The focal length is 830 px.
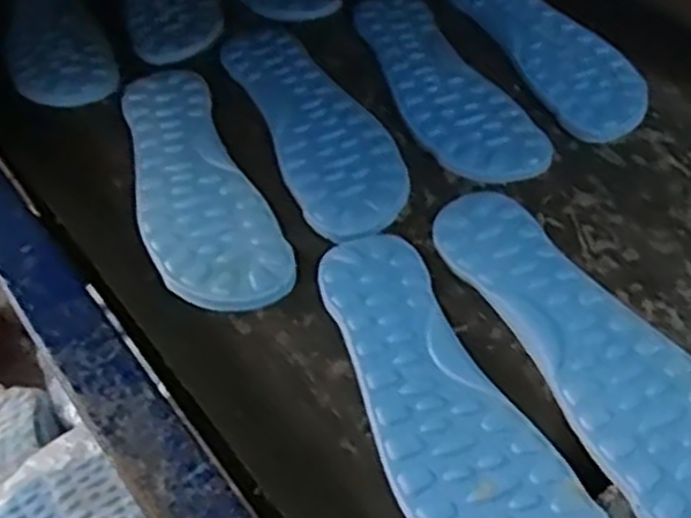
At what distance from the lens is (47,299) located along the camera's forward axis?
1.769 ft

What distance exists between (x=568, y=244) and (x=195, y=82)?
0.34 m

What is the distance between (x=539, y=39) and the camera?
688 millimetres

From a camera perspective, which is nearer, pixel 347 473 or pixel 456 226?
pixel 347 473

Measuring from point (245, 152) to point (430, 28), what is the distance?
20.9cm

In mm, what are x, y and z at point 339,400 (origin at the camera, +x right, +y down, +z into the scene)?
(-2, 81, 469)

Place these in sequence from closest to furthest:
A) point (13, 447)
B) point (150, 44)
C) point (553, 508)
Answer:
point (553, 508) → point (150, 44) → point (13, 447)

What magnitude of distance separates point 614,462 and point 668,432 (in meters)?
0.03

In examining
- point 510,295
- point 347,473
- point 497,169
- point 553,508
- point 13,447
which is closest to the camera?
point 553,508

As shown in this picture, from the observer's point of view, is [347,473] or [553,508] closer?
[553,508]

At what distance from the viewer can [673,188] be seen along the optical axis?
0.56m

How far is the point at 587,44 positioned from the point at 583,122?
0.346 ft

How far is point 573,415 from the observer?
433 millimetres

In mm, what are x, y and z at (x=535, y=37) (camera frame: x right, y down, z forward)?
(162, -185, 694)

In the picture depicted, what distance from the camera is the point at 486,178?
0.59 m

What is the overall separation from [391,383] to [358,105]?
0.27 meters

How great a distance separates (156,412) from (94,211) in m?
0.19

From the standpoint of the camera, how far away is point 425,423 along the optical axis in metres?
0.44

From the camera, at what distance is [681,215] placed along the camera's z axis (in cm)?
54.7

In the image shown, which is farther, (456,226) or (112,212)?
(112,212)

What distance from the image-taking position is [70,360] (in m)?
0.50

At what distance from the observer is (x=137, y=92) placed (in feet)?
2.24

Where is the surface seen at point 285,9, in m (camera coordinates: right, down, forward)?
(-0.053, -0.231, 0.791)
